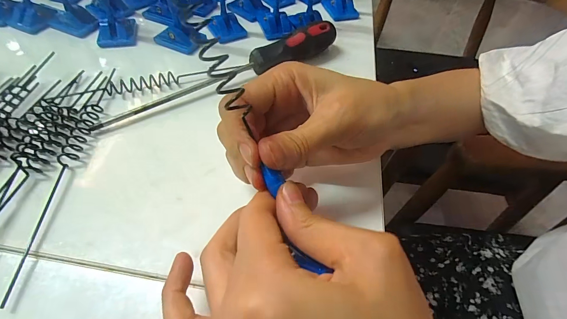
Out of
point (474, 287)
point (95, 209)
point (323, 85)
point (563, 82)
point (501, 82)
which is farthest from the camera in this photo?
point (474, 287)

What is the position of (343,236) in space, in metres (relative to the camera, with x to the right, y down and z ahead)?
(0.024, 0.030, 0.116)

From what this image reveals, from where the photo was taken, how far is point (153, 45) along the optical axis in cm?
29.5

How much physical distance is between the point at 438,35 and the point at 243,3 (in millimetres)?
1844

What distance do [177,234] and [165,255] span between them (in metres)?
0.014

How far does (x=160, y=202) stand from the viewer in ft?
0.660

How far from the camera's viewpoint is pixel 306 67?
17.5 centimetres

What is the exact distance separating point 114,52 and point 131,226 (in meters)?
0.195

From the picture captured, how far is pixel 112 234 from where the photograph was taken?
18.5cm

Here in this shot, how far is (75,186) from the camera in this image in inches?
8.03

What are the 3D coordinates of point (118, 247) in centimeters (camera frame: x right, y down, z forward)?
(-10.1, 5.4, 18.0)

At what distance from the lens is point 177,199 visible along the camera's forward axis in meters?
0.203

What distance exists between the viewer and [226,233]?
0.488 feet

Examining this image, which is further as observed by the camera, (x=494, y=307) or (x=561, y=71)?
(x=494, y=307)

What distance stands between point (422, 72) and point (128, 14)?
0.746m

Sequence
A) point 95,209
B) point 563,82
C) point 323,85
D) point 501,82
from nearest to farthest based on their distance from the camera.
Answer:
point 323,85, point 95,209, point 563,82, point 501,82

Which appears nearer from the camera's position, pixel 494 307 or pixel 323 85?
pixel 323 85

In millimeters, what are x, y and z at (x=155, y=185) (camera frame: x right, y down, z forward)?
(-91, 19, 209)

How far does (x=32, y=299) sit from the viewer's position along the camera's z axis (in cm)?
16.4

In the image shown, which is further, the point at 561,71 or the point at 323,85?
the point at 561,71

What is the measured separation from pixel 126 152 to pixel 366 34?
11.16 inches

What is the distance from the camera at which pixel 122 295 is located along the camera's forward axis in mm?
169

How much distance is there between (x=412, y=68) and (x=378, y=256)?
0.835 meters
